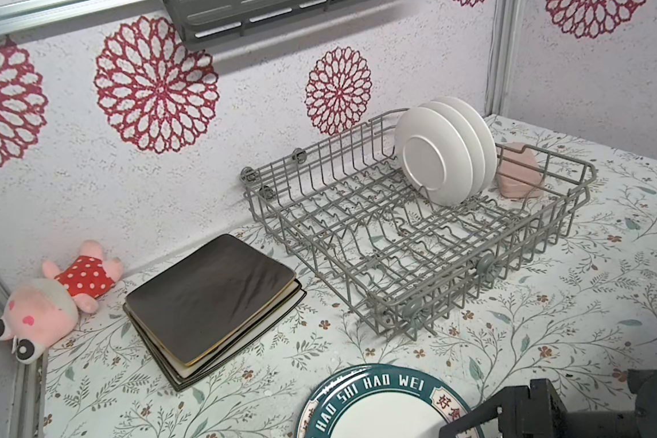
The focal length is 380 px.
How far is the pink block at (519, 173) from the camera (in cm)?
69.8
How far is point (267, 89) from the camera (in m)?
0.761
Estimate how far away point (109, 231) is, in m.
0.734
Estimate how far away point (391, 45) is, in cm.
84.4
